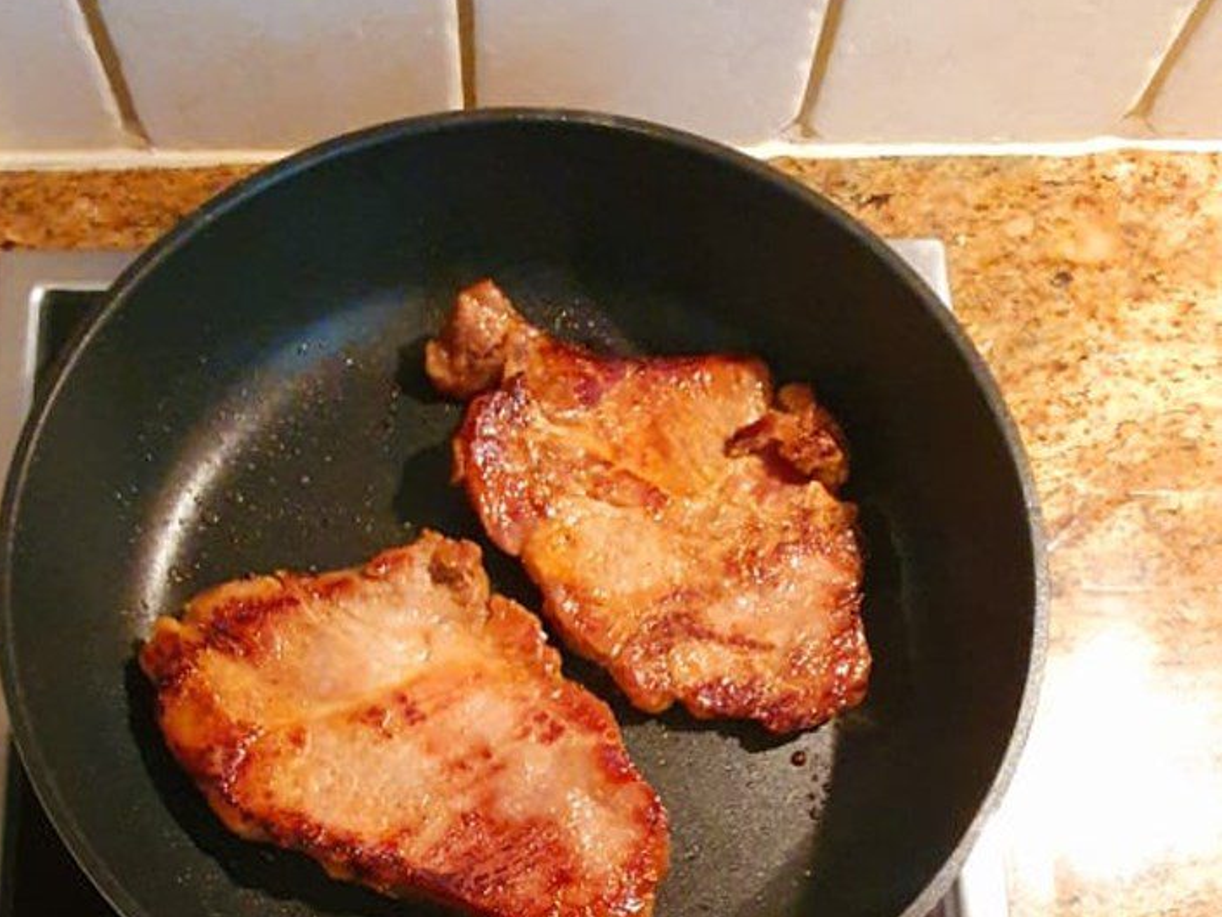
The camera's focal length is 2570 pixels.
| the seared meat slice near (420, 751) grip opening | 0.09 m |
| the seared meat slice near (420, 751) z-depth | 0.75 m |
